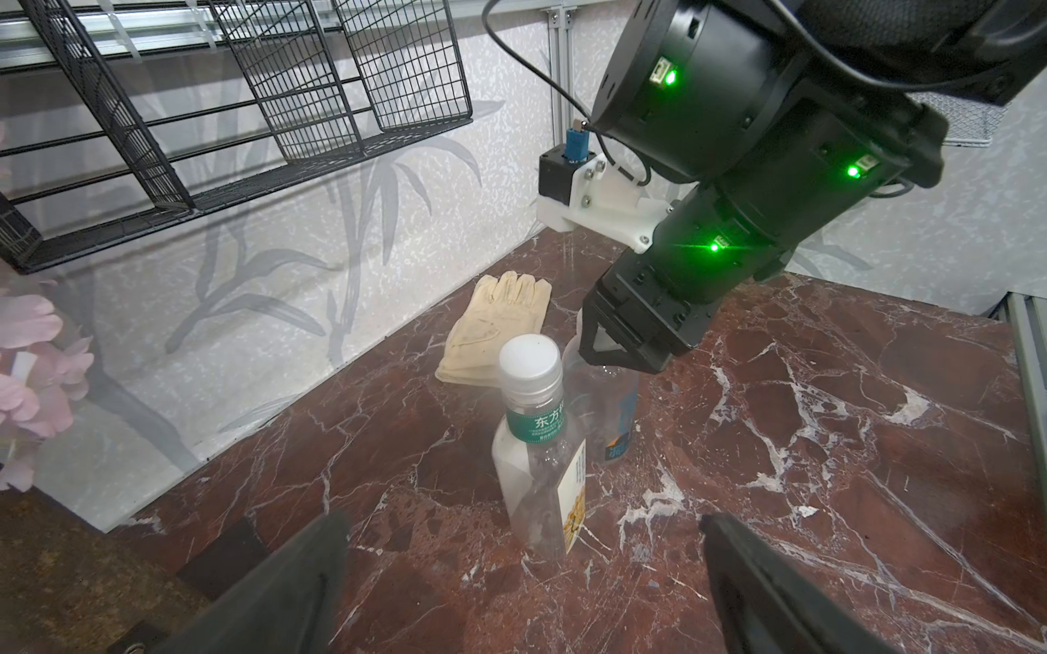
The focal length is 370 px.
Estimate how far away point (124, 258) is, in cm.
37.1
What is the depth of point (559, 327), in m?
0.566
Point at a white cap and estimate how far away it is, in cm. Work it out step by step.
Location: (529, 357)
Endpoints: (530, 334), (530, 404)
Span in pixels = 404 − 334 = 70 px
Physical span ≈ 4.2 cm
Depth = focal length × physical span ÷ span in pixels = 370 × 4.2 ÷ 70 = 22.2 cm
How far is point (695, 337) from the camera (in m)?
0.217
